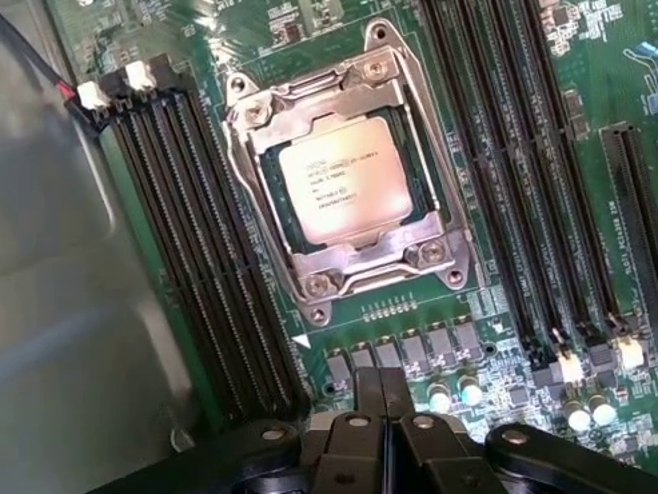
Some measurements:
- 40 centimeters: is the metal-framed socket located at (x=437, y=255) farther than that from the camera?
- nope
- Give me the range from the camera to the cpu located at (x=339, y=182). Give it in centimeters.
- 19.2 centimeters, roughly.
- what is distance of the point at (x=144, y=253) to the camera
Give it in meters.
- Roughly 0.218 meters from the viewpoint.
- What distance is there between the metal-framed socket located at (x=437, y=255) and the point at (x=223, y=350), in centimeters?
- roughly 9.7 centimeters
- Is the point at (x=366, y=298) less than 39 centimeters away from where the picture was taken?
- yep
